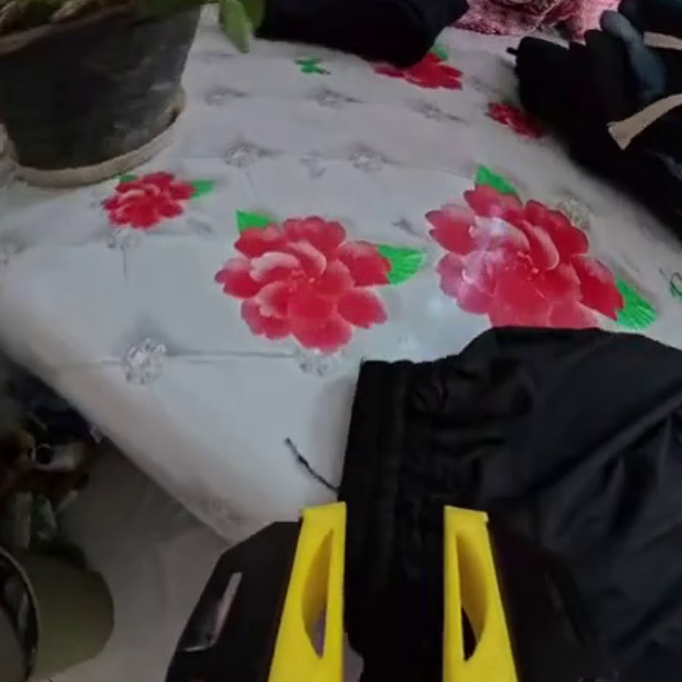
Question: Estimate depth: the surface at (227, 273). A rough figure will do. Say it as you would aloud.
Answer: three hundred seventeen millimetres

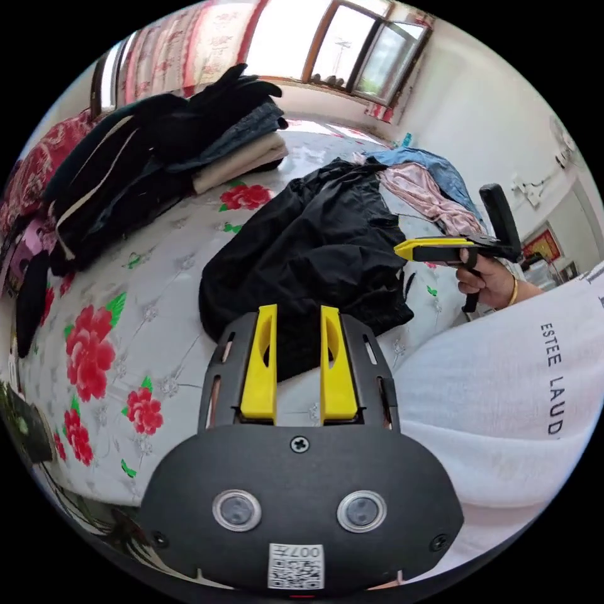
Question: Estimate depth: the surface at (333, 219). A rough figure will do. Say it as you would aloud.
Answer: three hundred ninety-one millimetres

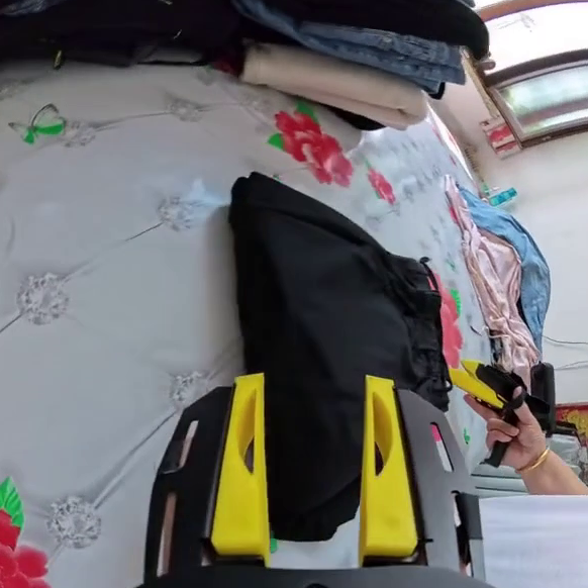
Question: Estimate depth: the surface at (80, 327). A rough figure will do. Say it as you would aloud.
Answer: one hundred forty millimetres

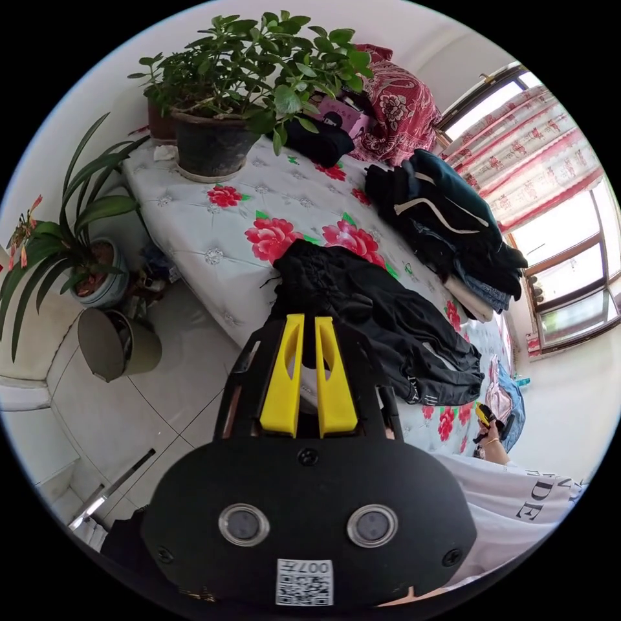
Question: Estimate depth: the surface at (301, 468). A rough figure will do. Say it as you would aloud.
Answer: forty-three millimetres

